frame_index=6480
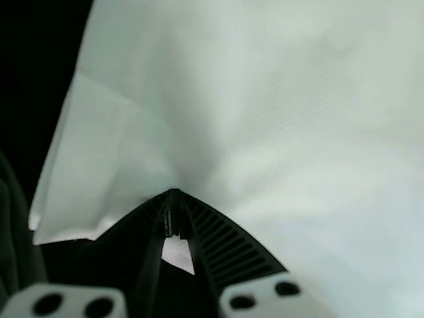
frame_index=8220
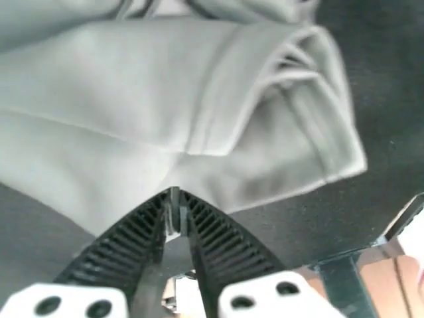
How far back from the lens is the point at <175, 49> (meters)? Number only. 0.129
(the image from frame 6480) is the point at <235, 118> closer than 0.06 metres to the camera No
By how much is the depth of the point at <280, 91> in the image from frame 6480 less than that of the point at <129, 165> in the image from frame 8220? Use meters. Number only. 0.035
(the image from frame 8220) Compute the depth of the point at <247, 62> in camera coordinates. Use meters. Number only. 0.128
